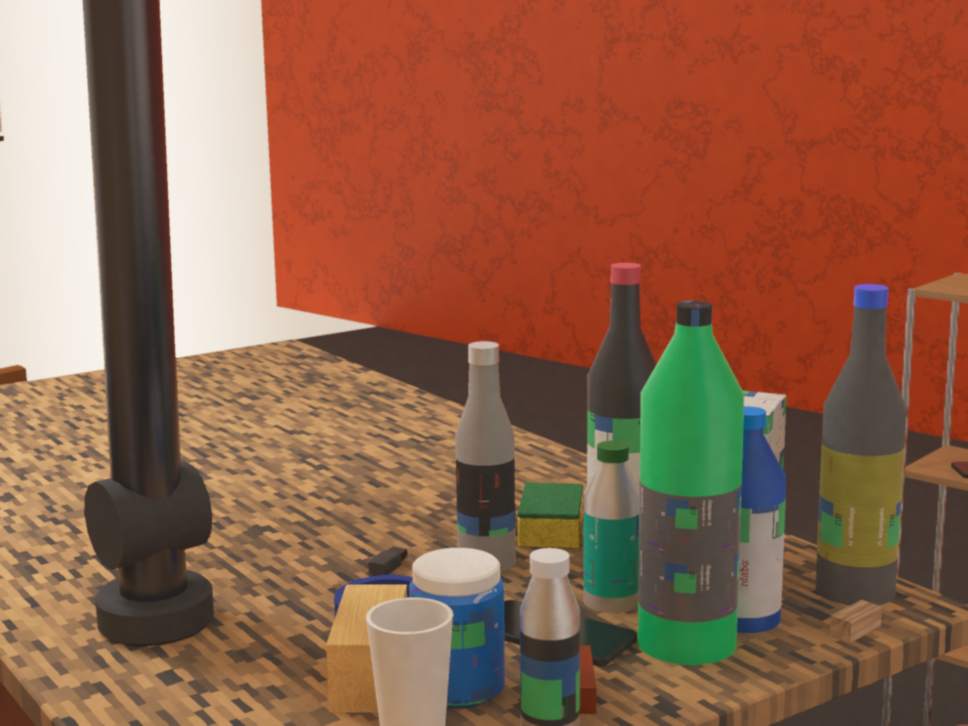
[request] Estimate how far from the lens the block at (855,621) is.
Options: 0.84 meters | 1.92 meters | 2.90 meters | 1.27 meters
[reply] 1.27 meters
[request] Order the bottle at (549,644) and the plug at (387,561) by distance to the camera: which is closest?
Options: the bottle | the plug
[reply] the bottle
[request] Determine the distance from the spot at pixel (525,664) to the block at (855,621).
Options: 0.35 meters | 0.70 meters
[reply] 0.35 meters
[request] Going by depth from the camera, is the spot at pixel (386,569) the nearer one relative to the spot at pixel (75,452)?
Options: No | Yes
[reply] Yes
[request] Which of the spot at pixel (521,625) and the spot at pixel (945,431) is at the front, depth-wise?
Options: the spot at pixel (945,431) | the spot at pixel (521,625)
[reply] the spot at pixel (521,625)
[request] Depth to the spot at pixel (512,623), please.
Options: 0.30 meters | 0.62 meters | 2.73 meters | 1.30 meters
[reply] 1.30 meters
